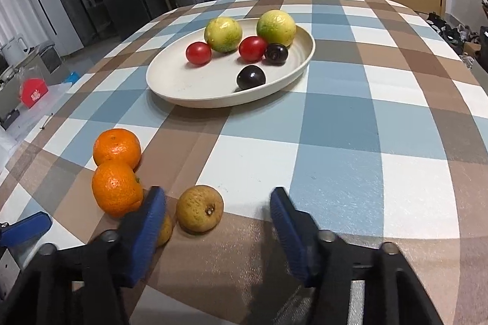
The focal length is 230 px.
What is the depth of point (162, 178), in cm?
17.5
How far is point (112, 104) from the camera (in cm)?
28.4
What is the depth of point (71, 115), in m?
0.305
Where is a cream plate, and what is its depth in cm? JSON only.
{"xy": [209, 86], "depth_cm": 24.3}
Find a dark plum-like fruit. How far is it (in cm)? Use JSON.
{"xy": [252, 76], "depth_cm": 20.1}
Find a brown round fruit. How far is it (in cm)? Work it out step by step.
Pixel: (200, 206)
Edge pixels: (176, 209), (223, 209)
Apparent span = 223 - 176 = 47 px
Real span ≈ 2.7 cm
Depth = focal length · real span / apparent span = 230 · 2.7 / 47 = 13.2 cm
